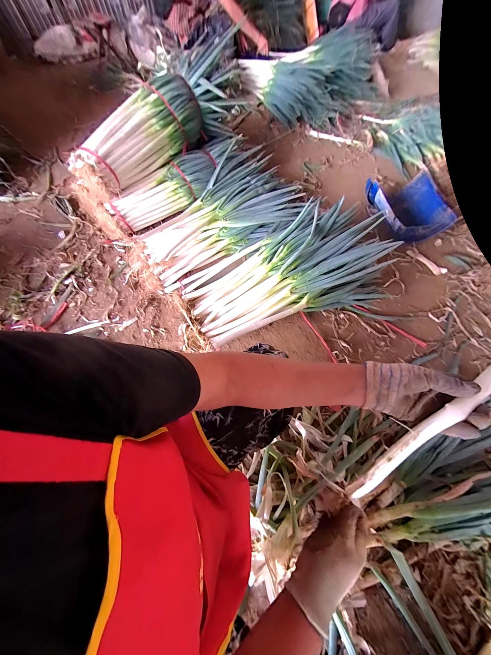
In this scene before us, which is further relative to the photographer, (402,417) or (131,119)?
(131,119)

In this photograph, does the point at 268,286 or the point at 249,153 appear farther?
the point at 249,153

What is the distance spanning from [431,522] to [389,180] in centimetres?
181.5

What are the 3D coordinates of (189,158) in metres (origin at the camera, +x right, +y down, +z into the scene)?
(-0.302, -0.903, 1.110)

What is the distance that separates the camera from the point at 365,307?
0.946 meters

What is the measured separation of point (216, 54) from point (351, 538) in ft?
5.909

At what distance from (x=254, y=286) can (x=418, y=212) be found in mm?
1089

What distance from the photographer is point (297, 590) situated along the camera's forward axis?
26.8 cm

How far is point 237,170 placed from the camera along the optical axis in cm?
120.6

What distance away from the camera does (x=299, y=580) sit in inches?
10.82

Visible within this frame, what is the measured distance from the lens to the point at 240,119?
1.757 meters

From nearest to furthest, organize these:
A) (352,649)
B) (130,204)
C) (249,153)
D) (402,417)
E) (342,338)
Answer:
(402,417) < (352,649) < (342,338) < (130,204) < (249,153)

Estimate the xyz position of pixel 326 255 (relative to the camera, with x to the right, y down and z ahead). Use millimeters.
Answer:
(323, -288, 828)

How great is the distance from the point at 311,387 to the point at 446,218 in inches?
53.96

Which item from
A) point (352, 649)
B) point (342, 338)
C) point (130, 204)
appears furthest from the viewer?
point (130, 204)

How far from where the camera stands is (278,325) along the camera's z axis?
35.87 inches

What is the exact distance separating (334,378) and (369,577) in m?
0.677

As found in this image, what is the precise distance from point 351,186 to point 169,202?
1.184 metres

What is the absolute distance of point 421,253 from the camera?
112.0 centimetres

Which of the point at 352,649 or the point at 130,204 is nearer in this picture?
the point at 352,649

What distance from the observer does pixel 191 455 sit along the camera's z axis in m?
0.386

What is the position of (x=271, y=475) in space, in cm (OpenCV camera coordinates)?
(7.8, 45.3, 63.5)

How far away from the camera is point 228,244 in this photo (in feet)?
3.427
